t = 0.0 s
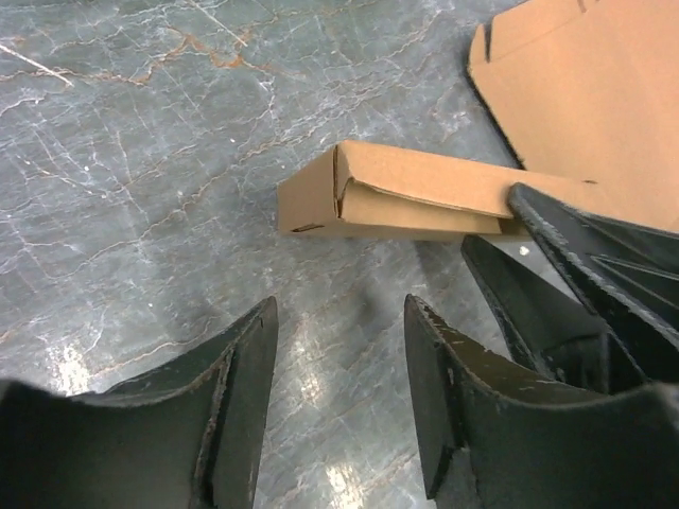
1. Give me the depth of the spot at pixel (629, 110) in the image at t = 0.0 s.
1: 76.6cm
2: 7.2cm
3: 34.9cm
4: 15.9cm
3
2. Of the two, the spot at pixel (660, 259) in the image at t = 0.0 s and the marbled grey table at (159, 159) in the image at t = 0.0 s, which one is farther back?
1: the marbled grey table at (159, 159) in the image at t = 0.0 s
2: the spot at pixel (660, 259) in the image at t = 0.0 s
1
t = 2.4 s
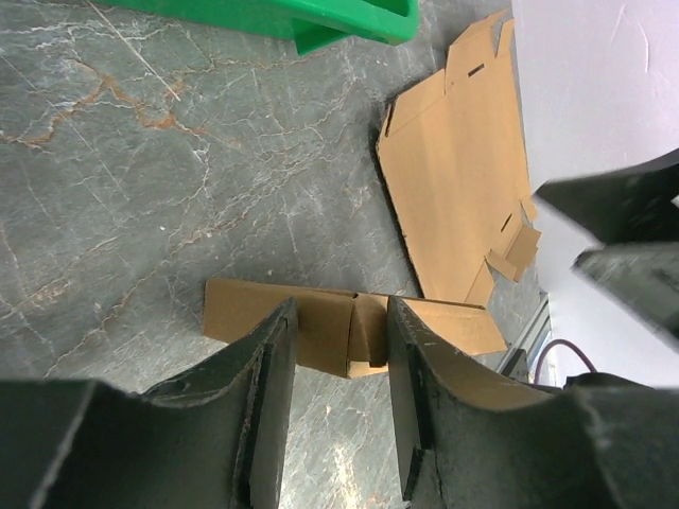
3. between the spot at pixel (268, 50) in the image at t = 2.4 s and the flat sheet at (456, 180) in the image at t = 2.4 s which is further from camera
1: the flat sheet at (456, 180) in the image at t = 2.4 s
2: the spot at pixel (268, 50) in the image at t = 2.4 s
1
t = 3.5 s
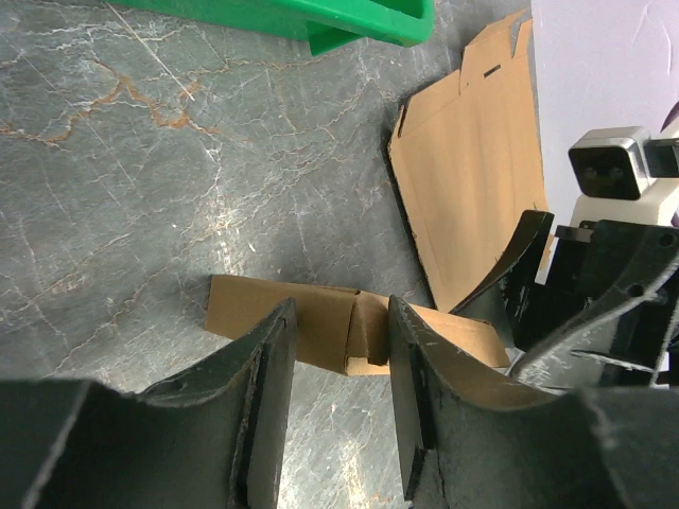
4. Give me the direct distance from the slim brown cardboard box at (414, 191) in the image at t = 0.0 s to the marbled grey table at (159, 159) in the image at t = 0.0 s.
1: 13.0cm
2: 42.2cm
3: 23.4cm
1
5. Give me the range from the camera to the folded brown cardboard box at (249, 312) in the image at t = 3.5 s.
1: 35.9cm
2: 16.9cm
2
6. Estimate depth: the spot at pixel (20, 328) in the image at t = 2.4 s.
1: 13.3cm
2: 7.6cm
1
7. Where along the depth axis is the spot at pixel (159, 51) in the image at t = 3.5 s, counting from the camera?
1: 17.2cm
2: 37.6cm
1
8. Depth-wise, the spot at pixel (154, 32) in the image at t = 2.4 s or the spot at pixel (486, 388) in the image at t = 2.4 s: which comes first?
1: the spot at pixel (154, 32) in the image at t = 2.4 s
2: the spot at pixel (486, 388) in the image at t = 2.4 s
2
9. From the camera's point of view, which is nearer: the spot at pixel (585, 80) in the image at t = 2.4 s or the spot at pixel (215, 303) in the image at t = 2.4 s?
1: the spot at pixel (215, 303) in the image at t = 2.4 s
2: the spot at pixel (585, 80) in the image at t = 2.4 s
1
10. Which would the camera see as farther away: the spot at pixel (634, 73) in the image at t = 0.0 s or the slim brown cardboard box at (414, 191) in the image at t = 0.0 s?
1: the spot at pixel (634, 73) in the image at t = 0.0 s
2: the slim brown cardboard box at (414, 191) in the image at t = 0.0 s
1
